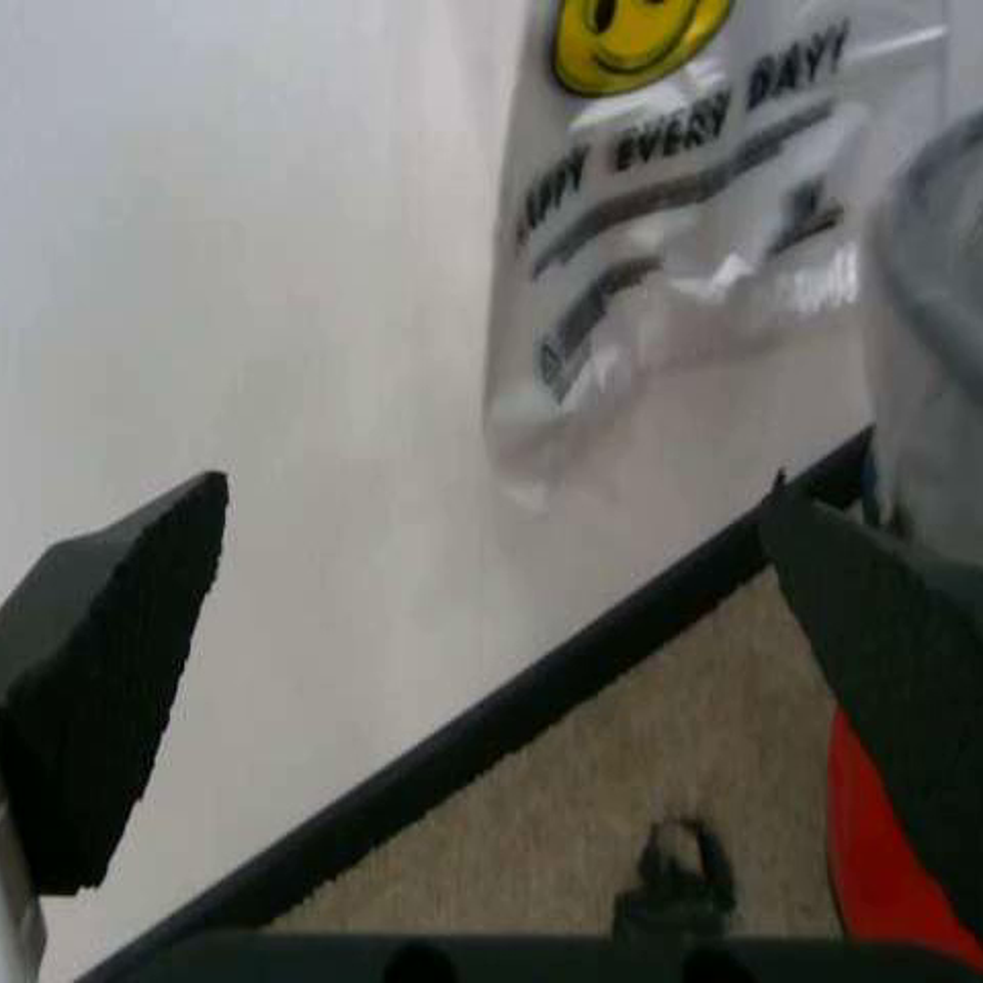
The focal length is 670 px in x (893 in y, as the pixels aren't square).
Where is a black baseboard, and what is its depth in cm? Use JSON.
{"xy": [599, 674], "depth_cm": 53.1}
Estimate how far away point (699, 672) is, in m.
0.523
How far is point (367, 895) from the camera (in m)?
0.496
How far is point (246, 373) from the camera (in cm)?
36.1
